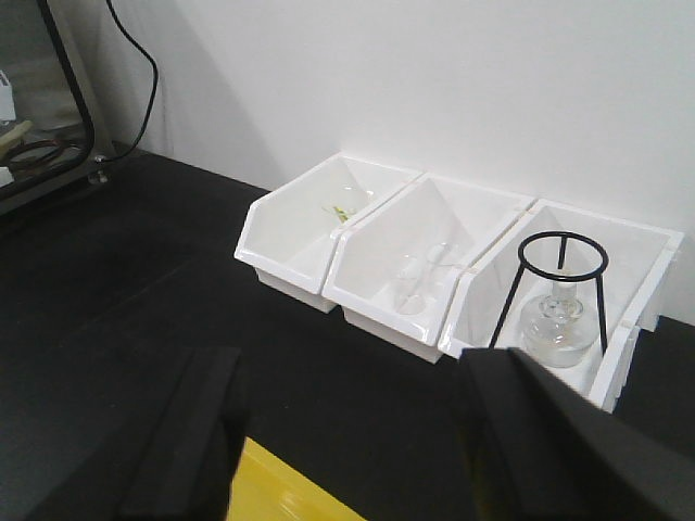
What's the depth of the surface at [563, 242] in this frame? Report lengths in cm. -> about 56.1 cm
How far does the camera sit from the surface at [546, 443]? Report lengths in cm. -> about 8.4 cm
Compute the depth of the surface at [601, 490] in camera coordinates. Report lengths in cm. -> about 7.0 cm
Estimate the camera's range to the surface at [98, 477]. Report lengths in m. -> about 0.077 m
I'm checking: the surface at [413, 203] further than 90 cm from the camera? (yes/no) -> no
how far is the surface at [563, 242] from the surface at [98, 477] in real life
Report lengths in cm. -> about 55.0 cm
